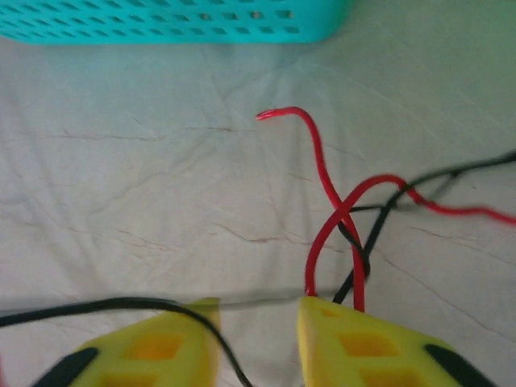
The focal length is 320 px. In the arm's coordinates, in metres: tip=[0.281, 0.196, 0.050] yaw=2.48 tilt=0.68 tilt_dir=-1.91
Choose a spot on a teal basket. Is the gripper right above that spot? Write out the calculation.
Teal basket: at (51, 22)
Going straight down, the gripper lands at: (283, 296)
Gap right in the picture ~ -0.098 m
Gap up in the picture ~ 0.120 m
Picture right, in the arm's axes = (cos(yaw), sin(yaw)) = (cos(2.48), sin(2.48)) = (-0.789, 0.614)
Picture up, in the arm's axes = (-sin(yaw), cos(yaw)) = (-0.614, -0.789)
Move = gap right * picture right + gap up * picture up = -0.098 * (-0.789, 0.614) + 0.120 * (-0.614, -0.789) = (0.004, -0.155) m
Target = tip + move = (0.281, 0.196) + (0.004, -0.155) = (0.285, 0.041) m
Length of the move = sqrt(0.004**2 + (-0.155)**2) = 0.155 m
Lined up (within 0.02 m)? 0.155 >= 0.02, so no
